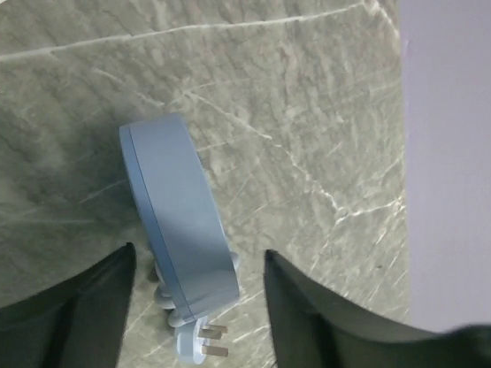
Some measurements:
Query: Relative to the gripper, how far over to the left or right is the light-blue power strip at [179, 230]? (Unit: cm)
Result: 0.6 cm to the left.
Query: If I'm looking through this camera, how far away is the light-blue power strip at [179, 230]?
[a] 26.5 cm [b] 112.4 cm [c] 54.5 cm [d] 12.8 cm
Result: d
